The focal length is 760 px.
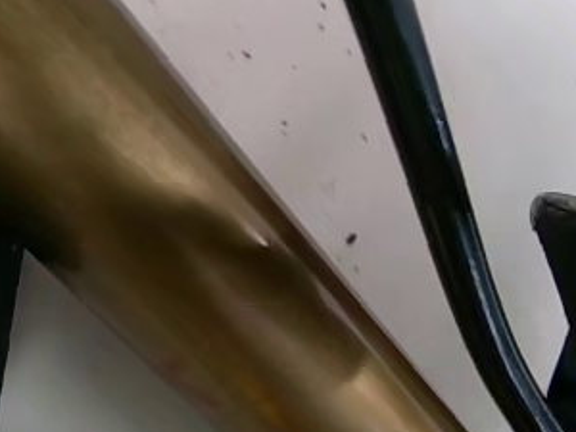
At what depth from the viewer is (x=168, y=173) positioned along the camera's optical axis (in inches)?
3.28

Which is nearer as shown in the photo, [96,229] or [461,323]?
[96,229]

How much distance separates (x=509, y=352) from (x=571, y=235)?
0.02 metres

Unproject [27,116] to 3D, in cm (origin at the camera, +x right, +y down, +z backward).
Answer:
(-2.6, -1.0, -7.5)

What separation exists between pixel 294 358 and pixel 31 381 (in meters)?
0.03

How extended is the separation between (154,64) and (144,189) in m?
0.01

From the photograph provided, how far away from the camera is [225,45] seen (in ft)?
0.40

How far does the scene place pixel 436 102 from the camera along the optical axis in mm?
91

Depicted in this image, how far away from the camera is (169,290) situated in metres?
0.09

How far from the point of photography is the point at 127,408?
0.335 feet

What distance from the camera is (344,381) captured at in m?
0.10

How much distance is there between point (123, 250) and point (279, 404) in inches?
1.20

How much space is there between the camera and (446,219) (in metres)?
0.10

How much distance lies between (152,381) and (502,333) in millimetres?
49

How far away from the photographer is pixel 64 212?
0.08 metres

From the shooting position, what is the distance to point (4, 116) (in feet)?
0.24

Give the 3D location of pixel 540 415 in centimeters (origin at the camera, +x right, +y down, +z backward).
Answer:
(3.9, 3.1, -12.4)

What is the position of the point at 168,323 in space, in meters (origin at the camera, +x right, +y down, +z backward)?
(-0.014, 0.013, -0.090)

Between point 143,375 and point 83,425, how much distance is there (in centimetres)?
1.1
